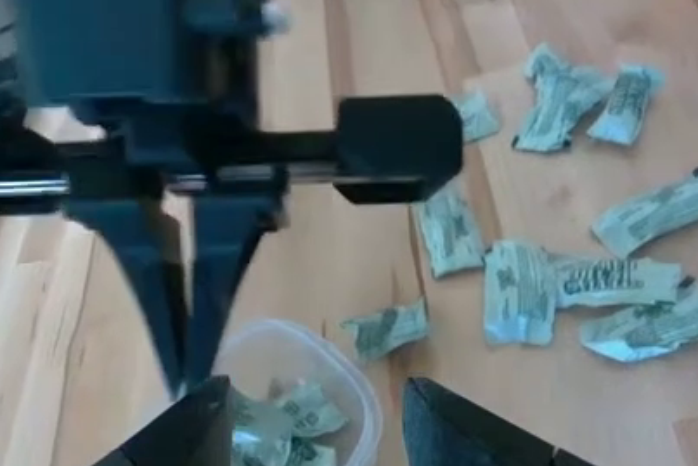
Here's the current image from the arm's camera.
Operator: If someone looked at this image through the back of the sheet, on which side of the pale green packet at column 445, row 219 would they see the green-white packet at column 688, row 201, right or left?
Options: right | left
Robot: left
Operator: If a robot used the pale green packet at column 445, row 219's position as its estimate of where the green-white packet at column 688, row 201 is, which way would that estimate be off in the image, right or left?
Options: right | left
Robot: left
